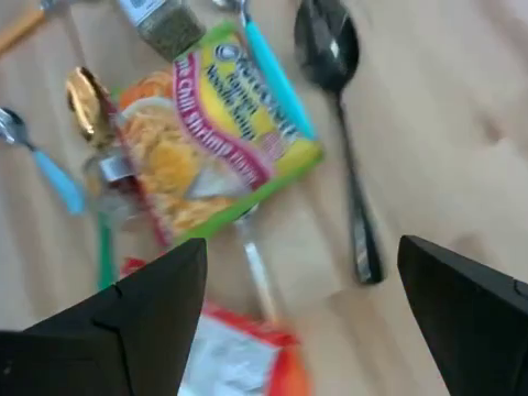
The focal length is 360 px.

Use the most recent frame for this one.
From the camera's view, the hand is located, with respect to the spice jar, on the right.
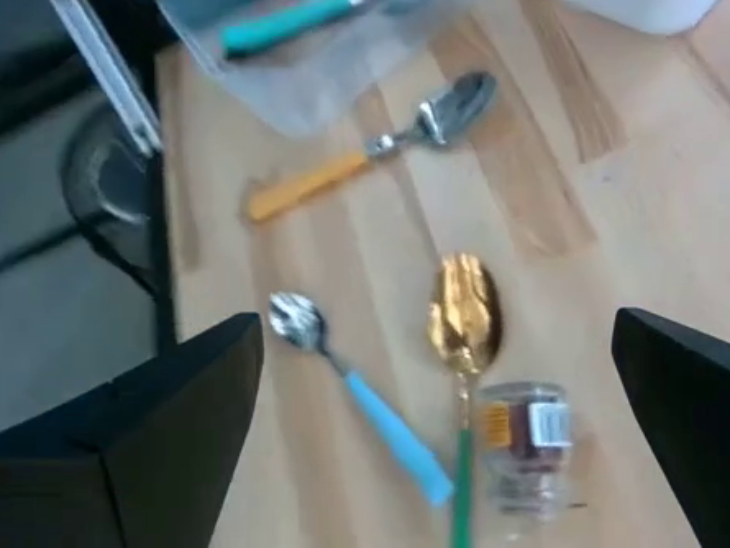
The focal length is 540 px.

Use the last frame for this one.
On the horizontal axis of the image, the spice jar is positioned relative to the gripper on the right.
